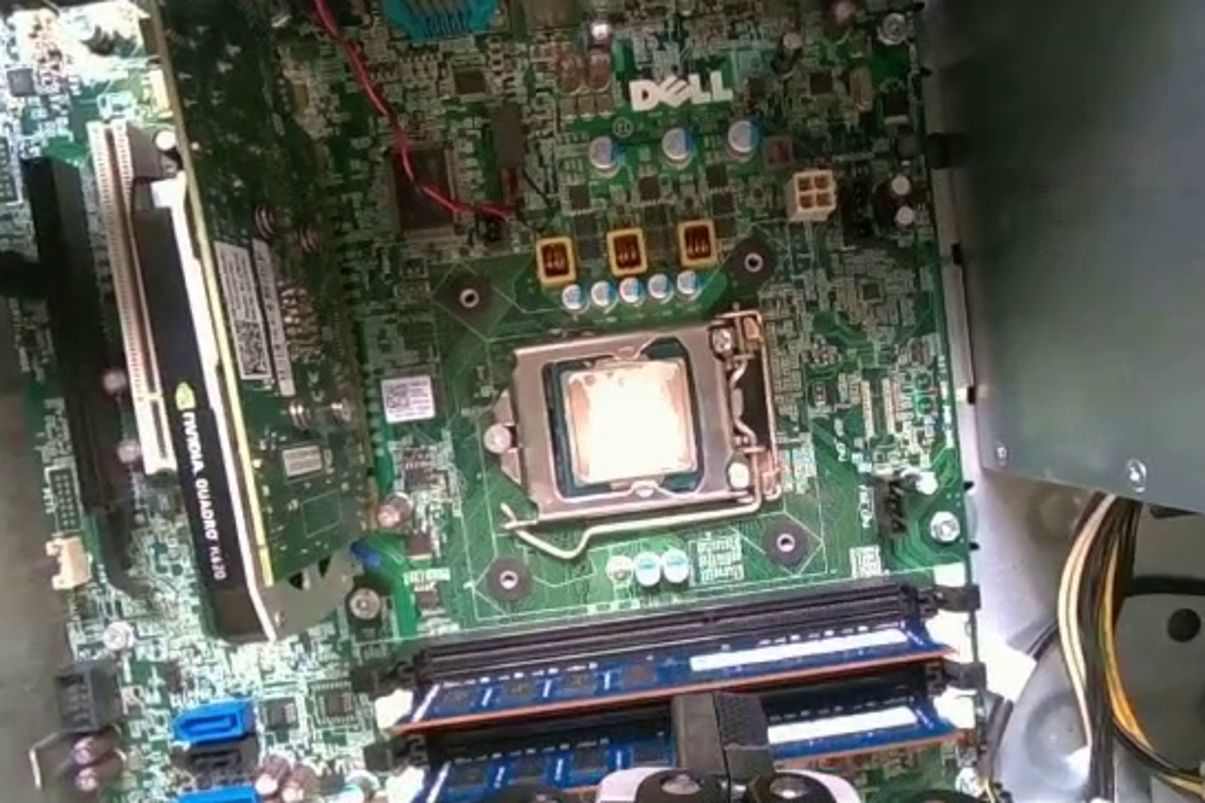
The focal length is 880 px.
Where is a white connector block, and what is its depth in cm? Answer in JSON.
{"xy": [811, 195], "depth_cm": 21.9}
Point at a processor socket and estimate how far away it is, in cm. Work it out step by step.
Position in the image: (649, 426)
Endpoints: (498, 460), (771, 415)
Apparent span = sqrt((771 - 498)**2 + (460 - 415)**2) = 277 px
Actual span ~ 7.3 cm
Depth = focal length * actual span / apparent span = 880 * 7.3 / 277 = 23.2 cm
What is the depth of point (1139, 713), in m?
0.254
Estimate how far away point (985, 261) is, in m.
0.225
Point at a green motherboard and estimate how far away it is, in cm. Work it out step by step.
Position in the image: (689, 135)
Endpoints: (29, 403), (938, 250)
Apparent span = sqrt((938 - 29)**2 + (403 - 250)**2) = 922 px
Actual span ~ 24.5 cm
Depth = focal length * actual span / apparent span = 880 * 24.5 / 922 = 23.4 cm
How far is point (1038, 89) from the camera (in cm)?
18.7
